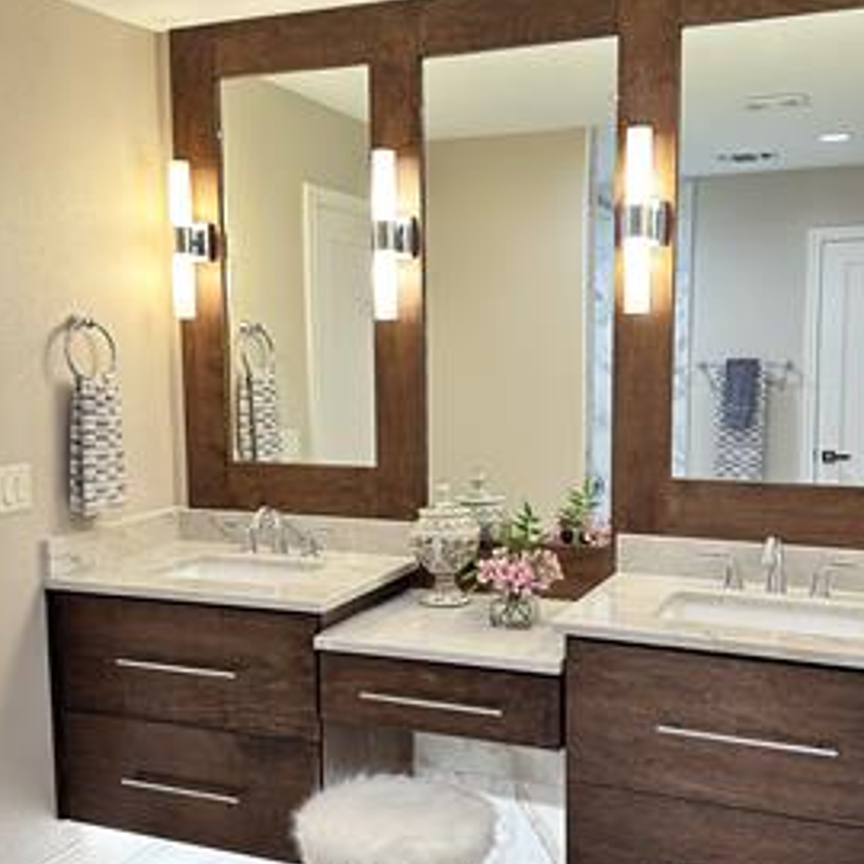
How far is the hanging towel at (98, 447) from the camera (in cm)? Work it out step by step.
Edge pixels: (98, 374), (97, 517)
True span ≈ 38.6 cm
Span in pixels = √((98 - 97)² + (517 - 374)²) = 143 px
Focal length ≈ 1090 px
Distance from the camera = focal length · true span / span in pixels = 1090 · 38.6 / 143 = 294.2 cm
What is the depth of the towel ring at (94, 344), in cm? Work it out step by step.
Edge pixels: (79, 313), (79, 379)
True span ≈ 18.0 cm
Span in pixels = 379 - 313 = 66 px
Distance from the camera = focal length · true span / span in pixels = 1090 · 18.0 / 66 = 297.3 cm
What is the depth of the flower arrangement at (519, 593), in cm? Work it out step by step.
Edge pixels: (477, 579), (561, 579)
True span ≈ 20.9 cm
Span in pixels = 561 - 477 = 84 px
Distance from the camera = focal length · true span / span in pixels = 1090 · 20.9 / 84 = 271.2 cm
